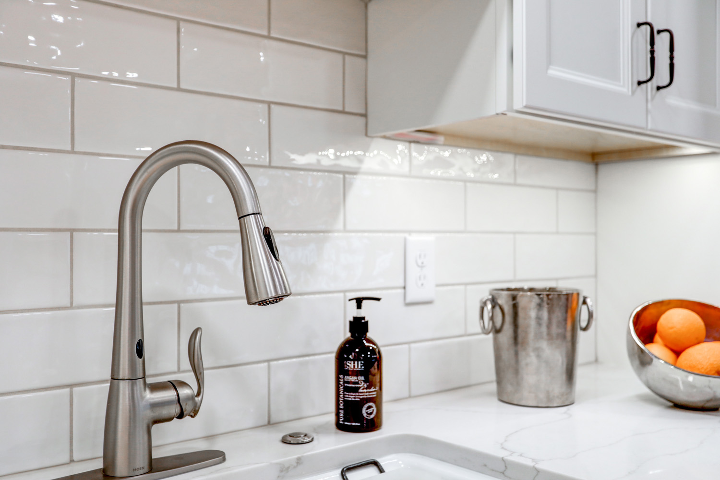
Query: Determine whether the orange fruit at (680, 329) is narrower than 0.1 ft. (yes/no)
Result: No.
Query: What's the grasp width for the soap dispenser bottle at (358, 377)? Answer in a sentence.
Result: Width-wise, the soap dispenser bottle at (358, 377) comes in at 0.2 ft.
Query: How long is the large white subway tile at (165, 120), measured along its longest visible side? Answer in a sentence.
Result: The true length of the large white subway tile at (165, 120), not its pixel size, is 0.9 ft.
Query: Need the bigger of the soap dispenser bottle at (358, 377) and the white electrical outlet cover. Answer in a sentence.
Result: The larger object between the soap dispenser bottle at (358, 377) and the white electrical outlet cover turns out to be the soap dispenser bottle.
